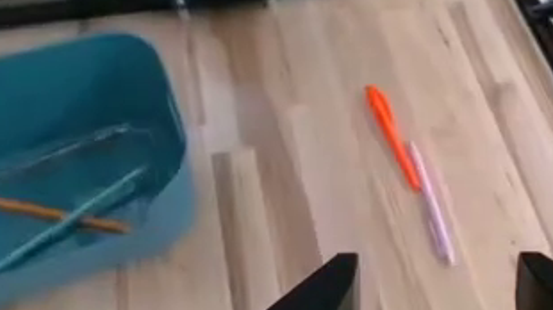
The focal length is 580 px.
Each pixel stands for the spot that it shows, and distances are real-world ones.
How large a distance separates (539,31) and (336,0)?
0.26 m

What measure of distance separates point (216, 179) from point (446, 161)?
243 mm

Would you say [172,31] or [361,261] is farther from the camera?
[172,31]

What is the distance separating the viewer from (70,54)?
0.58 metres

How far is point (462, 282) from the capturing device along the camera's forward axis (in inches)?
20.94

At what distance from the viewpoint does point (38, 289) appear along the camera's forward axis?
544 millimetres

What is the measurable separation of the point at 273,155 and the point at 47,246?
0.23 m

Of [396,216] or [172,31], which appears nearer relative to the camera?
[396,216]

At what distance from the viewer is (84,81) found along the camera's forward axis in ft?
1.98

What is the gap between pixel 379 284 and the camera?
537 millimetres

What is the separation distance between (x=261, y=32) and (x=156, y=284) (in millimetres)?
329

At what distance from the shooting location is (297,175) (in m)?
0.61

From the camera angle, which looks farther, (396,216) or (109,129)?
(109,129)

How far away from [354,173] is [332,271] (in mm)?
519

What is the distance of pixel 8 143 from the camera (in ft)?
2.07

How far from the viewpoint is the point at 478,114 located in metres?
0.64

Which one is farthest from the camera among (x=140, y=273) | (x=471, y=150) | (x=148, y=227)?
(x=471, y=150)

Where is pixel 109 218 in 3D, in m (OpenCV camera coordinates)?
(-0.158, 0.062, 0.602)

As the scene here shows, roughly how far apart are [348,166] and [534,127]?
22.1 cm

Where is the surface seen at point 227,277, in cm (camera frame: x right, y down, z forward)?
(-4.3, 11.4, 55.6)

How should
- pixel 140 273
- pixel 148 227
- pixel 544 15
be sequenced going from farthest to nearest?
pixel 544 15, pixel 140 273, pixel 148 227

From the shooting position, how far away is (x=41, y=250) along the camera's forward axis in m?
0.59

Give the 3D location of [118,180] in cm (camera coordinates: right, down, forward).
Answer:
(-15.3, 2.7, 62.0)
